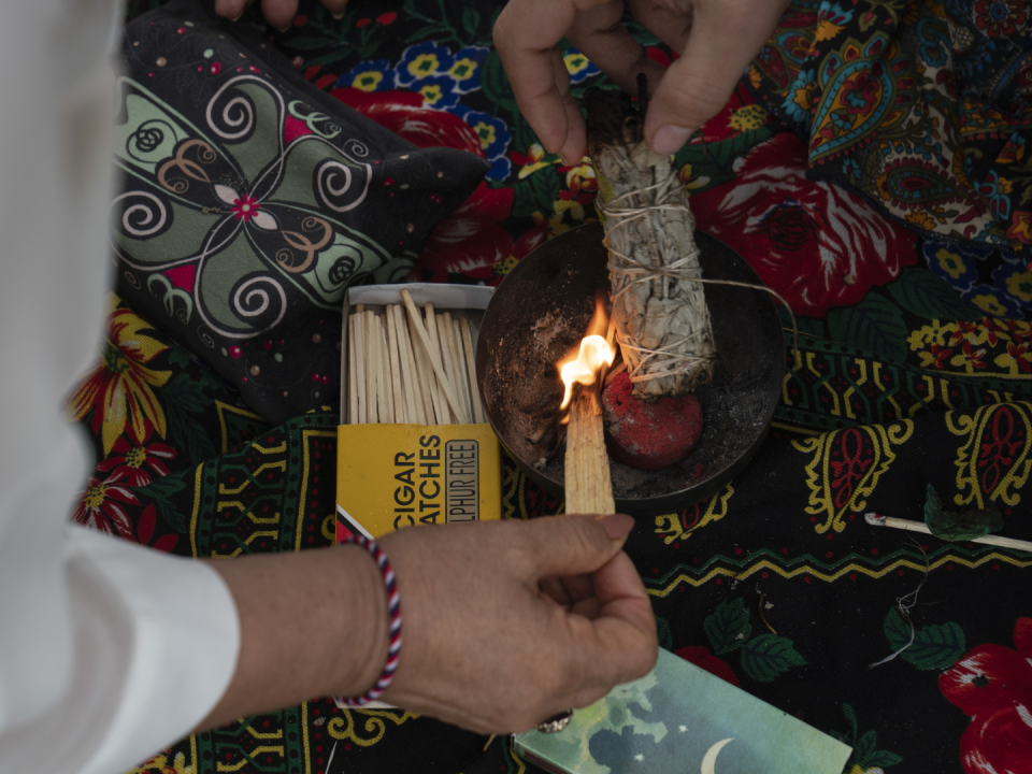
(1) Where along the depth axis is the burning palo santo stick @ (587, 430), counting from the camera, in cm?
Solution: 35.2 cm
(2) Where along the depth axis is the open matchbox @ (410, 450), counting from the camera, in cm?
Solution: 40.8 cm
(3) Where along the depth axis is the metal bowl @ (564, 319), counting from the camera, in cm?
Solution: 42.4 cm
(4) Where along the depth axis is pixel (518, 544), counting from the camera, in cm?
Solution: 28.9 cm
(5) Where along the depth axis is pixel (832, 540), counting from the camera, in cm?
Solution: 38.4 cm
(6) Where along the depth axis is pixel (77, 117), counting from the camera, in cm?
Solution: 19.4 cm
